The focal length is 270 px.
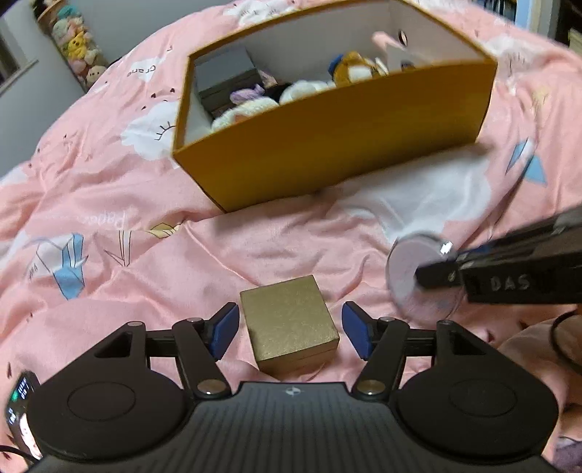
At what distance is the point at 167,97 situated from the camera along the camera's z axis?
16.01 inches

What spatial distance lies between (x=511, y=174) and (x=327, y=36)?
0.294 m

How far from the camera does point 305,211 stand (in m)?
0.259

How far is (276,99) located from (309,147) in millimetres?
99

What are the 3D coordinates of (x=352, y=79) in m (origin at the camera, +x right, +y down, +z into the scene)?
(0.060, -0.161, 0.227)

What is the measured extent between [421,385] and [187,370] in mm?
64

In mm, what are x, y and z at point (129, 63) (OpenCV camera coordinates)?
(-444, -489, 515)

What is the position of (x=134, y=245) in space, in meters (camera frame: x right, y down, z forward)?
(-0.166, 0.003, 0.249)

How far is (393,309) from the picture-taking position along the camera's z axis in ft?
0.708

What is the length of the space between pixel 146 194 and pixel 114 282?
11.6 cm

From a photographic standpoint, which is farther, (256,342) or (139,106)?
(139,106)

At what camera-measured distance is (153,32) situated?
4.339ft

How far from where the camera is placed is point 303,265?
9.47 inches

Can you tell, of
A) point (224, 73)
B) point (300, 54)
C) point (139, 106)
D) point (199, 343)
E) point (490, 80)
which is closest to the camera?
point (199, 343)

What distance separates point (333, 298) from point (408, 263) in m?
0.074

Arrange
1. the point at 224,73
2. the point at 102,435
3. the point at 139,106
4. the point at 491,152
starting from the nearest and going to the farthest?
the point at 102,435
the point at 491,152
the point at 224,73
the point at 139,106

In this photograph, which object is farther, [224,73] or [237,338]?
[224,73]

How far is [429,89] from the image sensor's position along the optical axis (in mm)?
175

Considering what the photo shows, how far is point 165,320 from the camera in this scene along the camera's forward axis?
0.210 meters

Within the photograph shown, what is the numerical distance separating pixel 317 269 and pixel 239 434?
0.658 ft

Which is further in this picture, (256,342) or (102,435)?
(256,342)

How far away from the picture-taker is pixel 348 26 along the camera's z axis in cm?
28.0

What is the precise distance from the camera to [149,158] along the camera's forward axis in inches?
12.16
